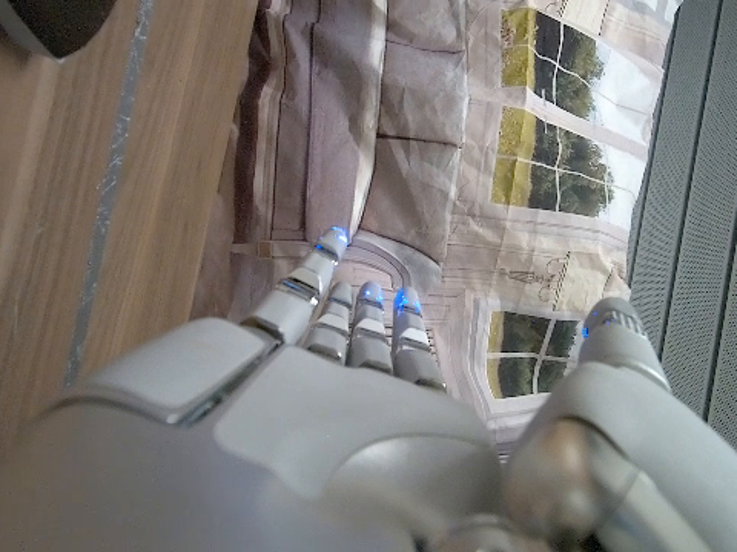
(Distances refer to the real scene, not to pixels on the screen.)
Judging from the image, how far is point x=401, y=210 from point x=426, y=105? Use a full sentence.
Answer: Point x=401, y=210 and point x=426, y=105 are 16.5cm apart.
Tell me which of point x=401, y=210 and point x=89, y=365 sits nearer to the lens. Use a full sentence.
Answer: Of point x=401, y=210 and point x=89, y=365, the camera is closer to point x=89, y=365.
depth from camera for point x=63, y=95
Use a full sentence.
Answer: The camera sees point x=63, y=95 at a depth of 26.2cm.
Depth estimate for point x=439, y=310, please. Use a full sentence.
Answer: Relative to the camera, point x=439, y=310 sits at a depth of 62.7cm.
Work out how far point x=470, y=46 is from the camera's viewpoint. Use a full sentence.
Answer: Seen from the camera, point x=470, y=46 lies at a depth of 61.4cm.
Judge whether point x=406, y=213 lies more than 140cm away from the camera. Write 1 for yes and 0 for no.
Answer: 0
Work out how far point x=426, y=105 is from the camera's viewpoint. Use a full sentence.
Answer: Point x=426, y=105 lies at roughly 57.2cm from the camera.
